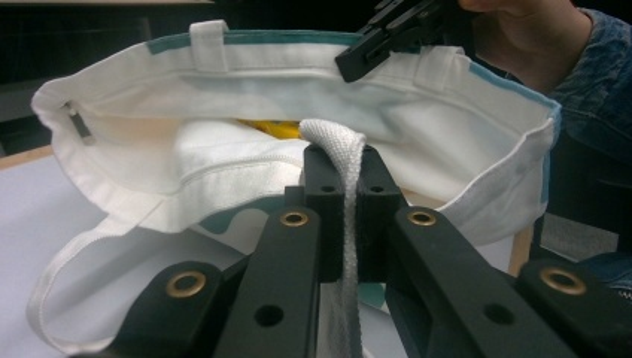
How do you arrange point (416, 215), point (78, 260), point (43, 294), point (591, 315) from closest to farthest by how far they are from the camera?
point (591, 315) < point (416, 215) < point (43, 294) < point (78, 260)

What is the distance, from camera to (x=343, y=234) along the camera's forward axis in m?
0.090

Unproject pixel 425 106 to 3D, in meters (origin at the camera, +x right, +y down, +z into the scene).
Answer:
(0.080, -0.053, 0.236)

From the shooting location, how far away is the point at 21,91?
4.633 ft

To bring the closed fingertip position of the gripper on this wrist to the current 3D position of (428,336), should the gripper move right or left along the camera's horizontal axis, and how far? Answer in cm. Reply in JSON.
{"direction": "right", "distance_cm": 1.9}

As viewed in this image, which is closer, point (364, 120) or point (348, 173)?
point (348, 173)

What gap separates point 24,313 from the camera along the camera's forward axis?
0.219 m

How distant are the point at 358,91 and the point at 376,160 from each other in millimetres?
164

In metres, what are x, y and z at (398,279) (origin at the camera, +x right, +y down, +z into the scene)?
(0.021, 0.025, 0.082)

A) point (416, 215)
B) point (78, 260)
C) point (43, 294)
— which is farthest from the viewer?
point (78, 260)

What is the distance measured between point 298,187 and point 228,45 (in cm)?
18.2

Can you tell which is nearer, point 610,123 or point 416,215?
point 416,215

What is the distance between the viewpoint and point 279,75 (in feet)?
0.818

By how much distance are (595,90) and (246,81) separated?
28.5 centimetres

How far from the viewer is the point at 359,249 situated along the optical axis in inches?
3.54

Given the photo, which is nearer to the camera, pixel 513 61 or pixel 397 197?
pixel 397 197

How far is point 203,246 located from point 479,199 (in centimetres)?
23.4

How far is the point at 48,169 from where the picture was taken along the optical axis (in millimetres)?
368

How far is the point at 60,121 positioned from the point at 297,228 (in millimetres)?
239

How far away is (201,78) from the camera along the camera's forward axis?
248mm

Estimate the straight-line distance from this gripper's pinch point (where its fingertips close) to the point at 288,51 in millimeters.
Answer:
169

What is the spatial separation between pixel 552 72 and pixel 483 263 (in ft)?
0.950

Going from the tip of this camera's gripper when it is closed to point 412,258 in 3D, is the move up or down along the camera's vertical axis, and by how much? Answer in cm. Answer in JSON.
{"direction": "down", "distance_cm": 2.2}

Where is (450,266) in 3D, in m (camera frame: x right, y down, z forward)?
(0.026, 0.017, 0.062)

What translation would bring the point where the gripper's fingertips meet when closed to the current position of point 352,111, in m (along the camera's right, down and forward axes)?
(0.024, -0.050, 0.153)

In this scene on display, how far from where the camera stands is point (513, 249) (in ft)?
1.076

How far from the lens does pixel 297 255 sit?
6.6 cm
